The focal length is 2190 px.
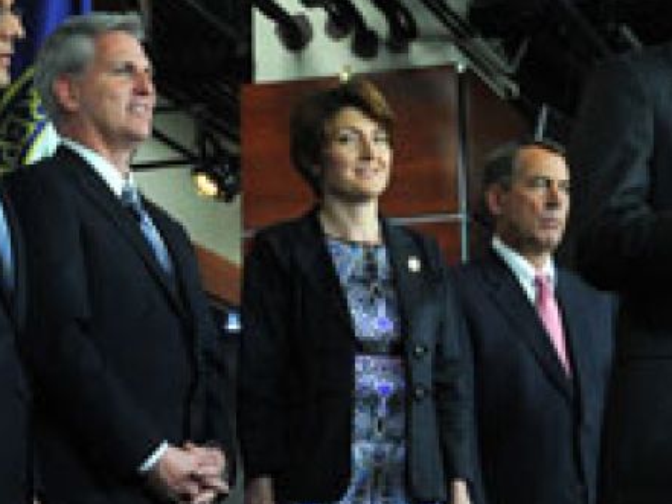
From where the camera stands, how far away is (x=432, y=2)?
10263mm

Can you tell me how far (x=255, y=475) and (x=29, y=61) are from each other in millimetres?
1267

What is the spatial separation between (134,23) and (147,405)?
77 cm

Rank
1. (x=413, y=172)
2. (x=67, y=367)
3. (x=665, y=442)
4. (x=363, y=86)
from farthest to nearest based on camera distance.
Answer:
(x=413, y=172), (x=363, y=86), (x=67, y=367), (x=665, y=442)

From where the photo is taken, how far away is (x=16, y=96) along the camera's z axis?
15.0 feet

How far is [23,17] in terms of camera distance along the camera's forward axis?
4904 mm

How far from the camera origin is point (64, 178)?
3.73 m

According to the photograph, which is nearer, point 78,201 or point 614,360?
point 614,360

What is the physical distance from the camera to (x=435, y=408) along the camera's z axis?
413 cm

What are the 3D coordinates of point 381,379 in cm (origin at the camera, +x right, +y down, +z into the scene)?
(8, 24, 404)

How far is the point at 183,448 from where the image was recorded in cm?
367

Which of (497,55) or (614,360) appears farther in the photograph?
(497,55)

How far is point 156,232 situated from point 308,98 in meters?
0.69

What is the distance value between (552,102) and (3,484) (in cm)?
971

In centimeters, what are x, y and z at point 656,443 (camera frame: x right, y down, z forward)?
(41, 25, 280)

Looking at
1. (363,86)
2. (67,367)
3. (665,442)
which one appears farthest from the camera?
(363,86)

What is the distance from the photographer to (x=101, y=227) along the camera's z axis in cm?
371

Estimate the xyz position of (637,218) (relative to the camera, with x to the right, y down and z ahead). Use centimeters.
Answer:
(39, -4, 282)

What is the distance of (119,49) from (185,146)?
10969 millimetres

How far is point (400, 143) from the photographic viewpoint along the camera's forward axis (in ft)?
32.2

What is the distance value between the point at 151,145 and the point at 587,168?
12.0 meters

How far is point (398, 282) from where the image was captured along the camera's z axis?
4.12m
